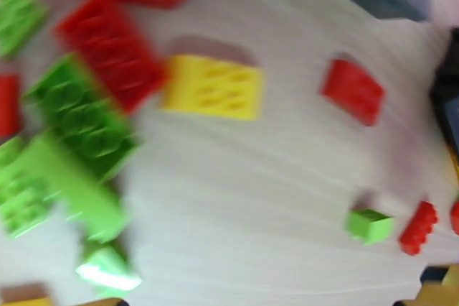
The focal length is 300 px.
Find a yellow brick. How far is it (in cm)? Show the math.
Position in the image: (205, 85)
Endpoints: (210, 115), (217, 60)
Size in the image = √((217 - 210)² + (115 - 60)²) = 55 px
Real size ≈ 3.1 cm
Distance from the camera = focal length · real size / size in the image = 300 · 3.1 / 55 = 16.9 cm
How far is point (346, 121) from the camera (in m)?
0.243
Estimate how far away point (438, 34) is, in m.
0.301
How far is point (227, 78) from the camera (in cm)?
16.4
